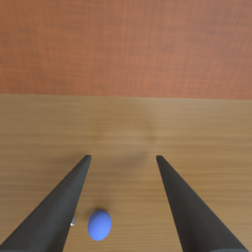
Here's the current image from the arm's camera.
what's the real distance the point at column 150, row 116 to the ball at column 99, row 225
Measure in centimeters. roughly 15.5 centimetres
what's the real distance the point at column 134, row 228 to the point at column 189, row 146
Measure in centimeters. roughly 17.6 centimetres
what's the real distance the point at column 30, row 42 to the point at column 162, row 93
Measure in centimeters. roughly 11.9 centimetres
what's the real distance the point at column 97, row 93 to the point at column 83, row 147
Measure in centimeters. roughly 6.3 centimetres
